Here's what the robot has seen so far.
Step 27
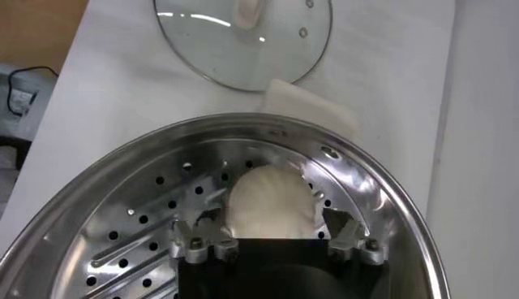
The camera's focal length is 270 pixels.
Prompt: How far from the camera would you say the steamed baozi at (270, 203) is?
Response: 23.0 cm

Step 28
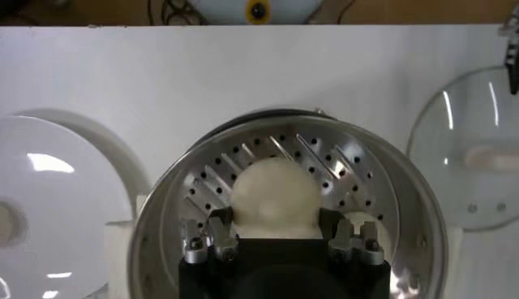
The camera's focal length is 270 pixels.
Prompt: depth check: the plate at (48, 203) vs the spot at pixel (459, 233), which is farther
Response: the plate at (48, 203)

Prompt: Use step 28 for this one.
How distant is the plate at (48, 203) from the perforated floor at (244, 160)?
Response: 37.1 cm

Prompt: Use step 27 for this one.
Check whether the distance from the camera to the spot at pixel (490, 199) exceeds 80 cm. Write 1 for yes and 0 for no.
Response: 0

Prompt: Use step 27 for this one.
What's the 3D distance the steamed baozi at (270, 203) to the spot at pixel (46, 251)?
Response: 15.6 cm

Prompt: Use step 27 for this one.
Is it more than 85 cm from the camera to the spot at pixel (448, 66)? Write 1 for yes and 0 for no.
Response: 0

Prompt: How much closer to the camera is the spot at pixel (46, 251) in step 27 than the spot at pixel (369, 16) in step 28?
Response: 90.3 cm

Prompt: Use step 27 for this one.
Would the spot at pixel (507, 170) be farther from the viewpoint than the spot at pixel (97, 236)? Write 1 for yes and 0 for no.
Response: 1

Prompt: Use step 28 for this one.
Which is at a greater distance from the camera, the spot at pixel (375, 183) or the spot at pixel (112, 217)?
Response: the spot at pixel (112, 217)

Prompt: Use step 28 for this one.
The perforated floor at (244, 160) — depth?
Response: 29.0 cm

